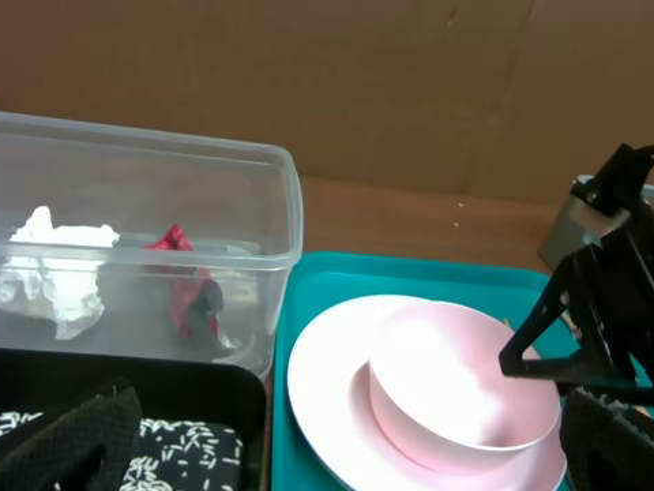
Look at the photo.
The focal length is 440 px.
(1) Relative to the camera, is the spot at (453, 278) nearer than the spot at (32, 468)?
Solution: No.
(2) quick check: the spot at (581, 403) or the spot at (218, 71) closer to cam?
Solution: The spot at (581, 403).
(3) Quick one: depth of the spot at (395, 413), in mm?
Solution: 243 mm.
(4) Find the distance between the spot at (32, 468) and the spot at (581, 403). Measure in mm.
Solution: 96 mm.
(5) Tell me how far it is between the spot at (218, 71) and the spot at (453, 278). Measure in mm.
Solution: 371 mm.
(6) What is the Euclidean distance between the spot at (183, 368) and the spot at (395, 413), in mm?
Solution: 121 mm.
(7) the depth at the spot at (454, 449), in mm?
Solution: 232 mm.
